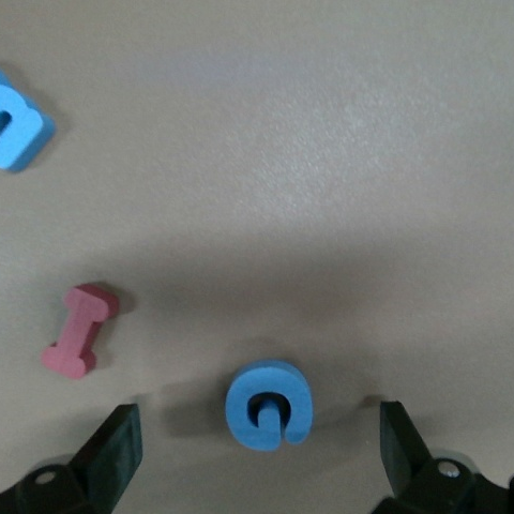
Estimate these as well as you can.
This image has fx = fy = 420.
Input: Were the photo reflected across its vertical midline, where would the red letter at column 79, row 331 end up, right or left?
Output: right
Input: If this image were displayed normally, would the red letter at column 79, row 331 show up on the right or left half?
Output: left
